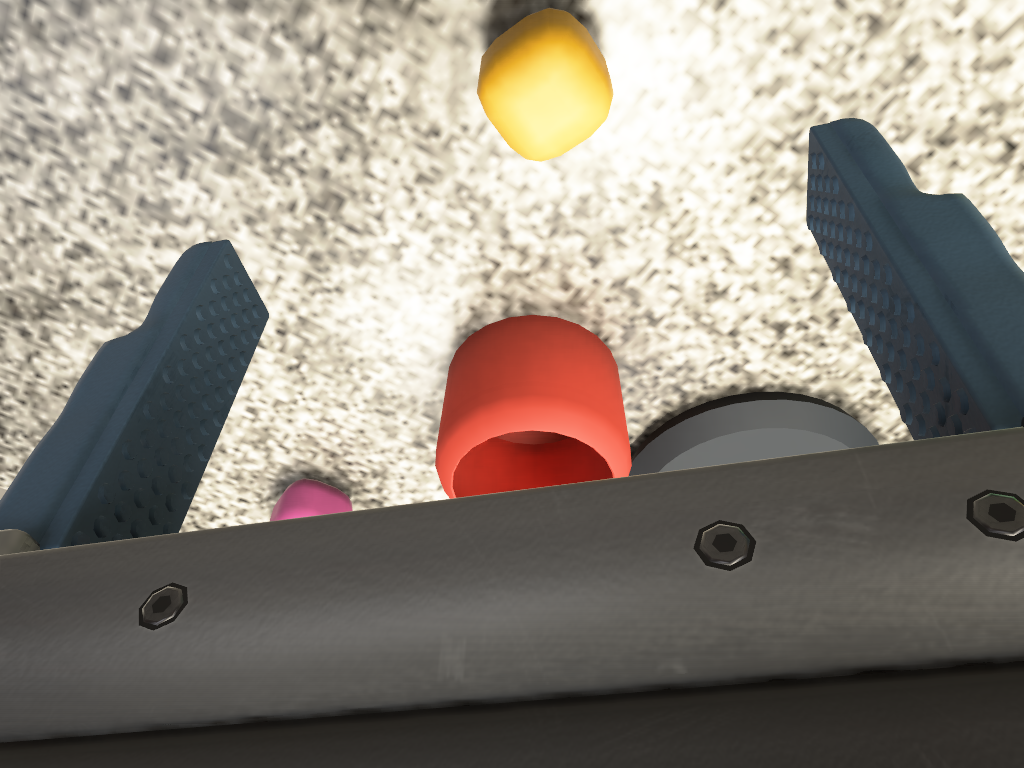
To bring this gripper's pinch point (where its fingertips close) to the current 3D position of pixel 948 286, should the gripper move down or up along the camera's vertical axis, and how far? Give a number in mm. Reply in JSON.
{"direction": "down", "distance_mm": 18}

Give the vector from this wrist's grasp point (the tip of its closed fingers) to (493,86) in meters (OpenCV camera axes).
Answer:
(-0.005, -0.048, 0.053)

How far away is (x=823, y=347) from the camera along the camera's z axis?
301mm

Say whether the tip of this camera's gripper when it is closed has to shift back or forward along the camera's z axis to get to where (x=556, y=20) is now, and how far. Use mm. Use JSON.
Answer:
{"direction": "forward", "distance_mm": 51}

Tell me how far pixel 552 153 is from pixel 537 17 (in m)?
0.035

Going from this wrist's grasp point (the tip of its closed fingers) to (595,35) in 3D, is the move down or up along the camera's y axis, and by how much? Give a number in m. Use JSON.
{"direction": "up", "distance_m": 0.071}

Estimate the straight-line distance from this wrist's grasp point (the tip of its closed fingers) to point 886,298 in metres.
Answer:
0.071

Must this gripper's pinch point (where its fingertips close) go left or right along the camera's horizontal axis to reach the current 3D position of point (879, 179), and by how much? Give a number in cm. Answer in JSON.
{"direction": "right", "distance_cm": 5.6}

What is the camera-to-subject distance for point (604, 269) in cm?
27.8

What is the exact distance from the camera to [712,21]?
22.1 cm

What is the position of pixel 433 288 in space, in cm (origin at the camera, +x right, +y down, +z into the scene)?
(-2.9, -3.5, 28.6)

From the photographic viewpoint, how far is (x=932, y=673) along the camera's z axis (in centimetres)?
5.3

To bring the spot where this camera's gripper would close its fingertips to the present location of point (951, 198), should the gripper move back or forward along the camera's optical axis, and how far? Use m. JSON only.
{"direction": "back", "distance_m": 0.041}

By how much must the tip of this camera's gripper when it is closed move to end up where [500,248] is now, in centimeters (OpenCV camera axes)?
(-0.4, -1.8, 12.2)

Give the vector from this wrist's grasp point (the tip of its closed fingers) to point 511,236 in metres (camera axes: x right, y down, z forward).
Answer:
(0.000, -0.021, 0.119)

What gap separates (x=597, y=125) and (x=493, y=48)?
0.115ft

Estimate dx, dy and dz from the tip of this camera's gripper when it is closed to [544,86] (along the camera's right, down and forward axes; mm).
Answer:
(8, -47, 49)

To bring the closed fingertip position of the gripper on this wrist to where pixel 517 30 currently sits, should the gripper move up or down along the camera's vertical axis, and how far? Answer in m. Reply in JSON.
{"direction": "up", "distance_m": 0.064}

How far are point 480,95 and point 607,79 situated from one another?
35 mm

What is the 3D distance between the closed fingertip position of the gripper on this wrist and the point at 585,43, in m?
0.080
